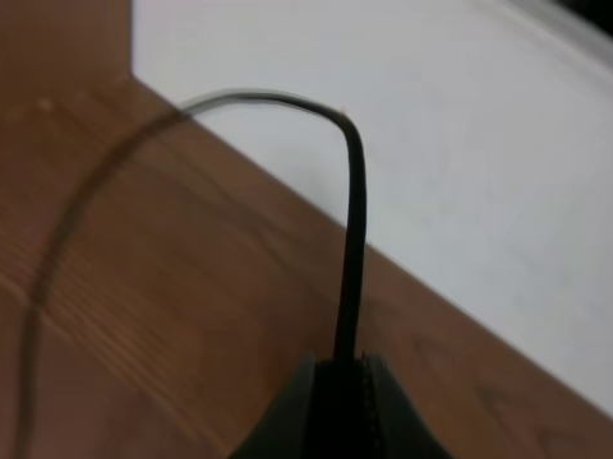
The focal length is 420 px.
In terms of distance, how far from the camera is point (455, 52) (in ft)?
1.387

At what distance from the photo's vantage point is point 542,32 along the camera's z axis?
37.5 centimetres

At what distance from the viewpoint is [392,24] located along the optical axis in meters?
0.443

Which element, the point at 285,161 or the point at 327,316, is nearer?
the point at 327,316

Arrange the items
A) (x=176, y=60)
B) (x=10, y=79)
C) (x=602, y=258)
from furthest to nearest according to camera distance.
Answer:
(x=176, y=60)
(x=10, y=79)
(x=602, y=258)

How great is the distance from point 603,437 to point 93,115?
0.868m

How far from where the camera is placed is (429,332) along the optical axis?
1.875 feet

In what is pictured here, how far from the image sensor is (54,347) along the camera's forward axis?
1.397 feet

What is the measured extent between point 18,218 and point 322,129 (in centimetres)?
37.6

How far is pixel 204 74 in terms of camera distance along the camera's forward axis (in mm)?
626

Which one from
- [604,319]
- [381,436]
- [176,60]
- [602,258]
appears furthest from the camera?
[176,60]

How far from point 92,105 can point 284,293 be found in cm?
40.5

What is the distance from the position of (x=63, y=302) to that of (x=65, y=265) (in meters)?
0.046

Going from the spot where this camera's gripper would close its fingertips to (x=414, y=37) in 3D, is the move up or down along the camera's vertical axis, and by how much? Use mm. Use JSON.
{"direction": "up", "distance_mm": 241}

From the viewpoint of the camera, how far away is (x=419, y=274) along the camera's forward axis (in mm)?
617

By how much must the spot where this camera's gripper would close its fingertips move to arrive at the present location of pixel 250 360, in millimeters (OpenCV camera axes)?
(-69, 114, 380)

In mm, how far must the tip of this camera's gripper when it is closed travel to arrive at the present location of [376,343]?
463

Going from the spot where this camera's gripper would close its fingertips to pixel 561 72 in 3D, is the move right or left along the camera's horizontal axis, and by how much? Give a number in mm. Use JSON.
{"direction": "right", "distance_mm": 241}

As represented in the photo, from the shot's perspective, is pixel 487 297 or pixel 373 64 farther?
pixel 487 297

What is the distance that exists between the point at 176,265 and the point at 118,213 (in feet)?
0.340

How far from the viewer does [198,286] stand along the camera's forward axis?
20.16 inches

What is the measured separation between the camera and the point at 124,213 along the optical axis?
1.781 ft

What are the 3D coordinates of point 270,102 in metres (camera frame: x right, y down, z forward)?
(-0.050, -0.178, 0.590)

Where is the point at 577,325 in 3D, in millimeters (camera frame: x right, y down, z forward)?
(362, 129, 520)

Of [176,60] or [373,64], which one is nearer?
[373,64]

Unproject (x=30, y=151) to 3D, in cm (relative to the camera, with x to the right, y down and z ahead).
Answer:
(-35.1, -10.0, 55.9)

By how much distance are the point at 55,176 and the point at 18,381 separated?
10.12 inches
